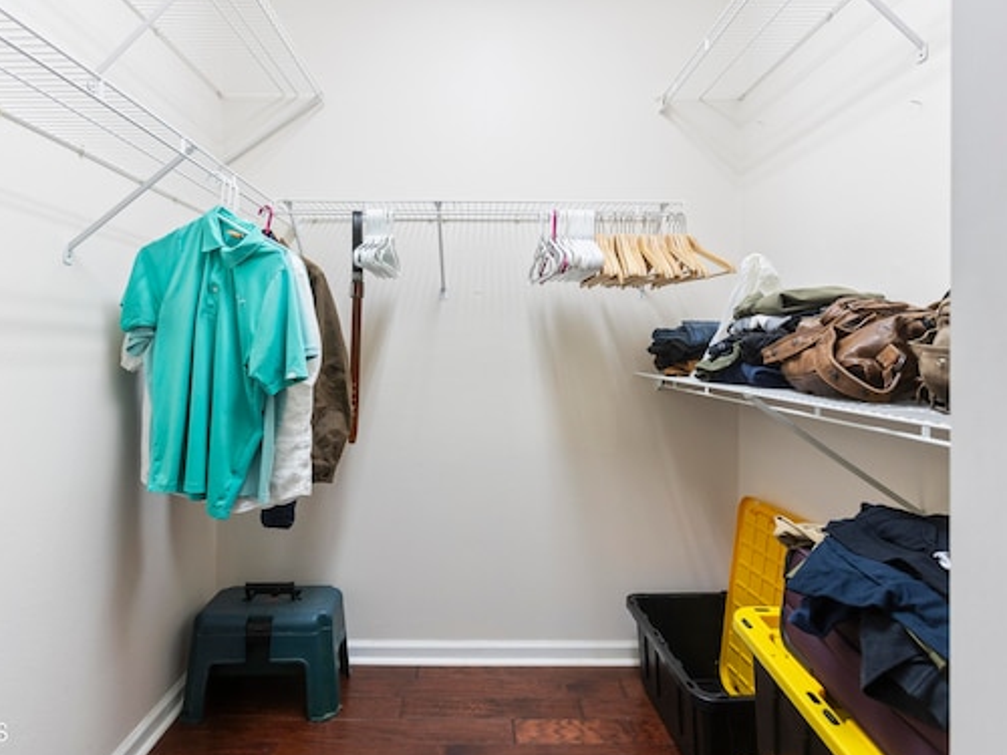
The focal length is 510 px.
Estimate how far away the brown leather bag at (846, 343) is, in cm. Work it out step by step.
Edges: (761, 356), (920, 379)
Actual span ≈ 31.2 cm
Apparent span = sqrt((920 - 761)^2 + (379 - 356)^2) = 161 px
Distance from the camera = focal length * actual span / apparent span = 510 * 31.2 / 161 = 98.8 cm
